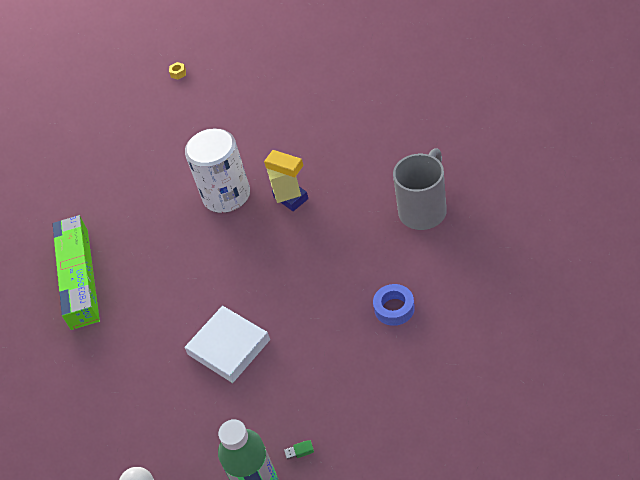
The plug at <299, 450>: more than 2.4 ft from the lens or not?
Options: No | Yes
Yes

If you stretched a string from the can at <217, 170> straight to the mug at <421, 202>, how long would it be?
Options: 1.0 ft | 0.5 ft | 0.2 ft
1.0 ft

Kindly provide the distance between the point at <279, 59> and the plug at <299, 450>.
Options: 3.4 ft | 1.7 ft | 2.4 ft
2.4 ft

Measure the point at <518, 94> to the point at <470, 146>, straight line.
Options: 0.3 ft | 0.2 ft | 0.4 ft
0.4 ft

Camera-to-point at <279, 59> range?
Options: 0.7 ft | 1.4 ft | 5.4 ft | 2.8 ft
5.4 ft

